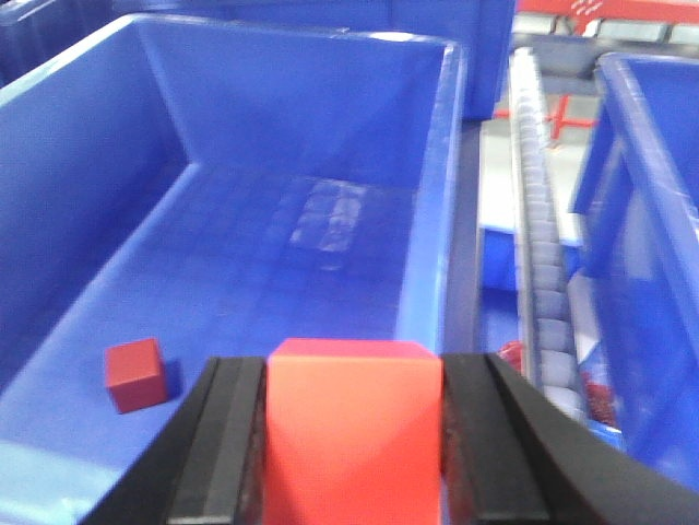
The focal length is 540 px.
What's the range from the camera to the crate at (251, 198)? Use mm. Around 606 millimeters.
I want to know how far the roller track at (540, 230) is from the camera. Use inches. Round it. Around 23 inches.
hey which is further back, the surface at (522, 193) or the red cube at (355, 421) The surface at (522, 193).
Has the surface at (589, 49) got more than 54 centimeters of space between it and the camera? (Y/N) Y.
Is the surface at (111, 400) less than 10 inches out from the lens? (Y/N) N.
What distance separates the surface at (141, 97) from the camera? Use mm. Around 582 millimeters.
